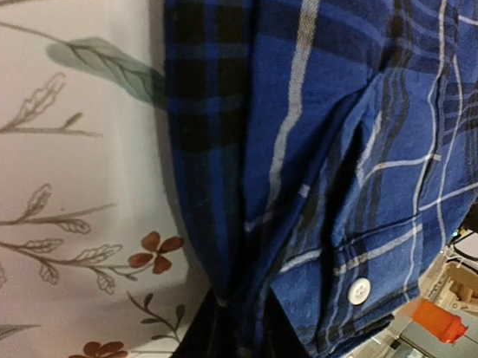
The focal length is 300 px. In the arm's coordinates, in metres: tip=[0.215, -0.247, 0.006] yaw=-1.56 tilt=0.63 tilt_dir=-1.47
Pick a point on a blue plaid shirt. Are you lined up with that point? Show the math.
Blue plaid shirt: pixel (343, 74)
Where the gripper would land if it went straight down: (232, 287)
Gap right in the image ≈ 0.024 m
Gap up in the image ≈ 0.074 m
Image right, in the arm's axes = (cos(yaw), sin(yaw)) = (cos(-1.56), sin(-1.56)) = (0.011, -1.000)
Image up, in the arm's axes = (-sin(yaw), cos(yaw)) = (1.000, 0.011)
Move = gap right × image right + gap up × image up = 0.024 × (0.011, -1.000) + 0.074 × (1.000, 0.011) = (0.074, -0.023) m
Goal = tip + move = (0.215, -0.247) + (0.074, -0.023) = (0.289, -0.270) m
Length of the move = √(0.074² + (-0.023)²) = 0.077 m
Lined up (within 0.02 m)? 0.077 ≥ 0.02, so no
